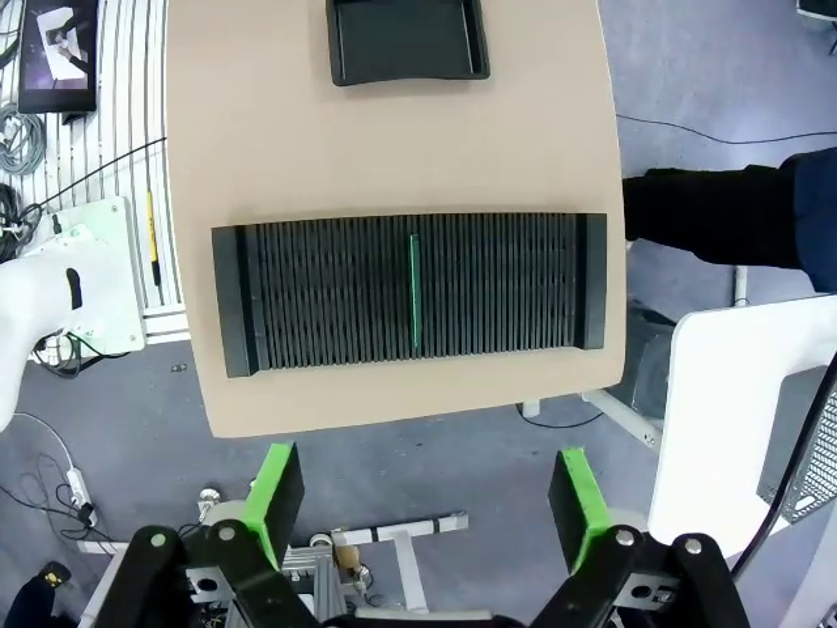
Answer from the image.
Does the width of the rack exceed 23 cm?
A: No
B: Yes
A: No
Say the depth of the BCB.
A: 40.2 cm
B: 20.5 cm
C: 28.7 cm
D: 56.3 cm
D: 56.3 cm
